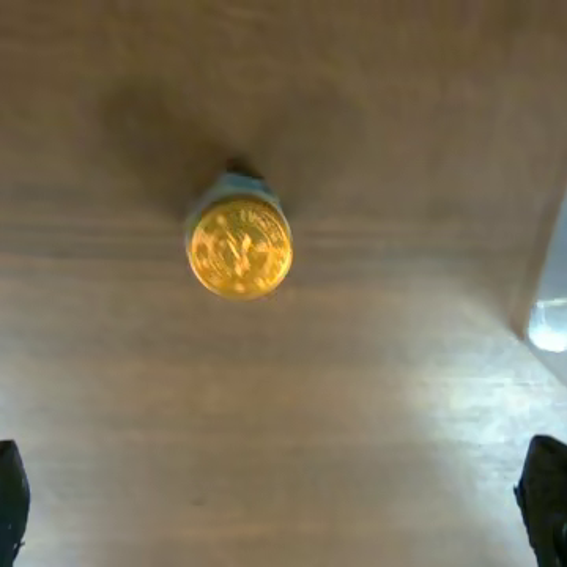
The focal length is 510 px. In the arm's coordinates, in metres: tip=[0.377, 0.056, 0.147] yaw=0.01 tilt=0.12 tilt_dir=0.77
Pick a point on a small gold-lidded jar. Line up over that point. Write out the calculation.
Small gold-lidded jar: pixel (237, 226)
Going straight down, the gripper lands at: (252, 269)
Error right in the image ≈ -0.006 m
Error up in the image ≈ 0.016 m
Image right, in the arm's axes = (cos(yaw), sin(yaw)) = (cos(0.01), sin(0.01)) = (1.000, 0.010)
Image up, in the arm's axes = (-sin(yaw), cos(yaw)) = (-0.010, 1.000)
Move = error right × image right + error up × image up = -0.006 × (1.000, 0.010) + 0.016 × (-0.010, 1.000) = (-0.006, 0.016) m
New position = tip + move = (0.377, 0.056) + (-0.006, 0.016) = (0.371, 0.072) m
Distance to move = √((-0.006)² + 0.016²) = 0.017 m
Lined up before moving (within 0.02 m)? 0.017 < 0.02, so yes
